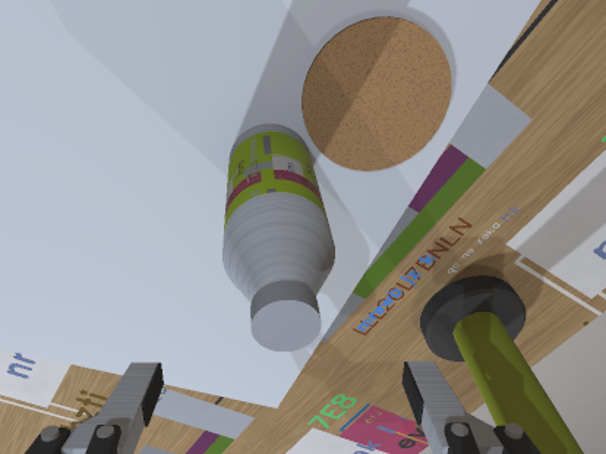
Question: Estimate the camera's range to the coaster at (376, 94).
Answer: Maybe 12.5 in.

Question: Which lies at a shorter distance from the camera: the bottle at (277, 236) or pixel (41, 409)?
Answer: The bottle at (277, 236) sits closer.

Question: I want to know how far pixel (267, 224) is from the camera.
Answer: It's roughly 8.7 in from the lens.

Question: Estimate the real-world distance between the bottle at (277, 236) and pixel (267, 224).
Answer: Around 0.3 in, point to point.

Question: Need depth of pixel (145, 261) from the camera.
Answer: Maybe 14.6 in.

Question: From where the camera stands, is pixel (245, 302) or pixel (212, 71) closer?
Answer: Should be pixel (212, 71).

